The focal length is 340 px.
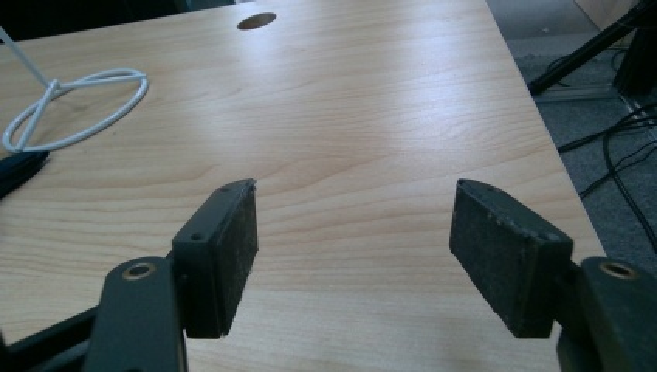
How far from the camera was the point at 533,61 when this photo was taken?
53.61 inches

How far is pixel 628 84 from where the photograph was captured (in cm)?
109.8

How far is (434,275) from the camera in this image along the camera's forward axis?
0.466ft

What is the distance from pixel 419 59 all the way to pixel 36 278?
290 millimetres

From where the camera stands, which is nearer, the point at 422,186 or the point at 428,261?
the point at 428,261

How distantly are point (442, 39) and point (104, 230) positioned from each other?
286 mm

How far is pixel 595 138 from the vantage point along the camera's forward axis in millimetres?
1056

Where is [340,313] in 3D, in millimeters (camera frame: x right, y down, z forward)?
(5, 52, 138)

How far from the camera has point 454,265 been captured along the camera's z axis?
14.3 centimetres

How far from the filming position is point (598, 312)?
2.24 inches

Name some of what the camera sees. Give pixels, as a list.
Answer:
- bow tie (16, 169)

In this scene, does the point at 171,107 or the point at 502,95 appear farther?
the point at 171,107

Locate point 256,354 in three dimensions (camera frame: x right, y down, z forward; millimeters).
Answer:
(-28, 67, 133)

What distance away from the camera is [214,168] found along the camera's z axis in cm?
22.0

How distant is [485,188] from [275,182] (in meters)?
0.130

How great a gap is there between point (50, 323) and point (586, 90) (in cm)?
151.4

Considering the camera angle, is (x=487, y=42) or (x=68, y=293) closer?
(x=68, y=293)

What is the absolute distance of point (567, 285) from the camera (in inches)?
2.69
